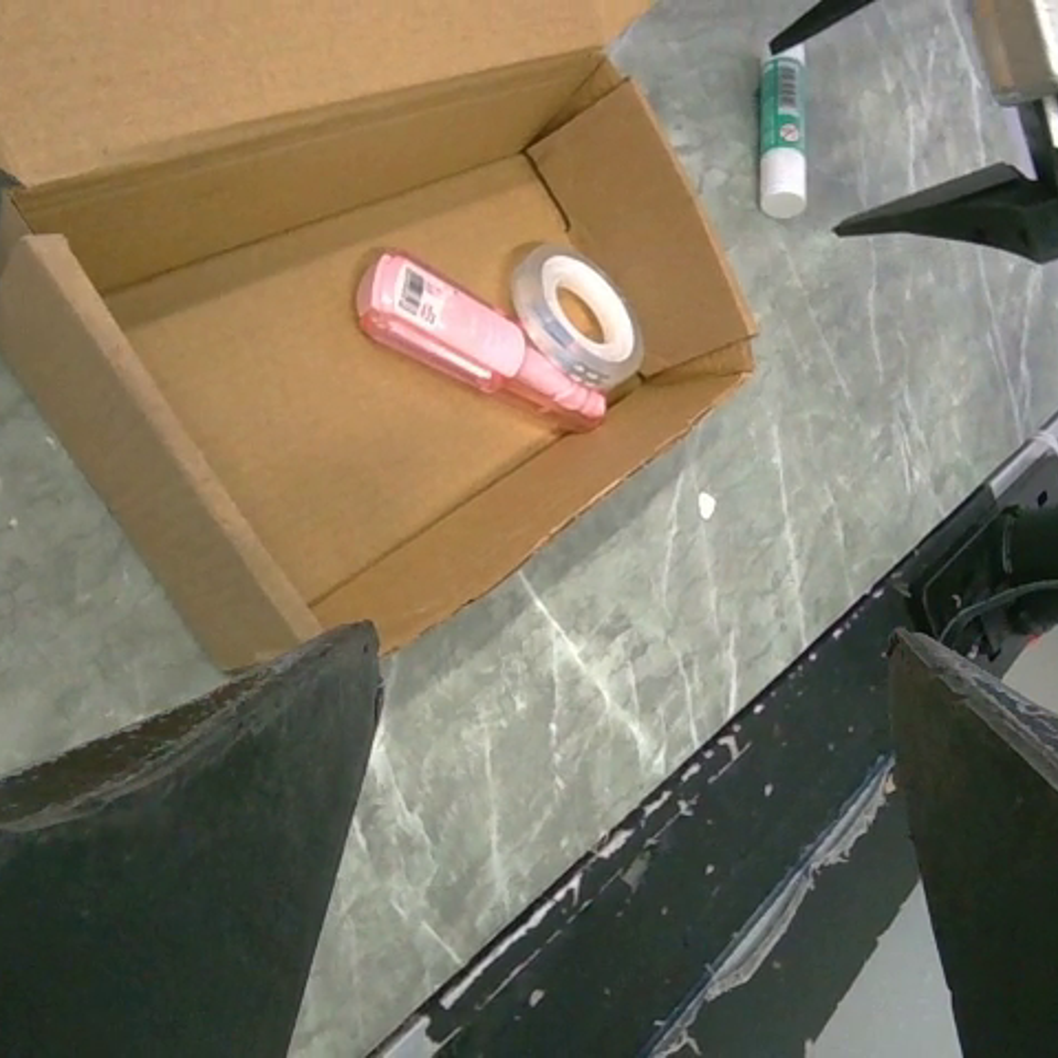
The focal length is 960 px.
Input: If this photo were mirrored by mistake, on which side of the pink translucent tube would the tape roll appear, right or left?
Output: left
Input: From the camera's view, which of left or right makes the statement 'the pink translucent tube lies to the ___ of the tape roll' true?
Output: left
